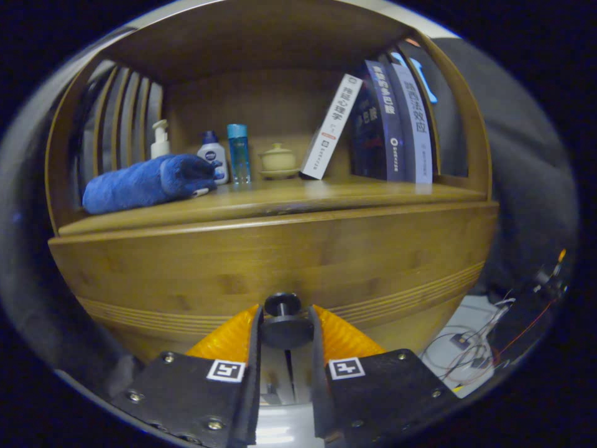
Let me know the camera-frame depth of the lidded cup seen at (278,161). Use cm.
36.2 centimeters

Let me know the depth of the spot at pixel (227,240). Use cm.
12.9 centimeters

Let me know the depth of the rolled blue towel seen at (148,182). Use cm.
17.0 centimeters

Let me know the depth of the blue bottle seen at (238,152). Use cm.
36.9 centimeters

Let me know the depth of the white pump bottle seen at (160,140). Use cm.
31.3 centimeters

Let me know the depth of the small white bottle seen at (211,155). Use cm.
37.0 centimeters

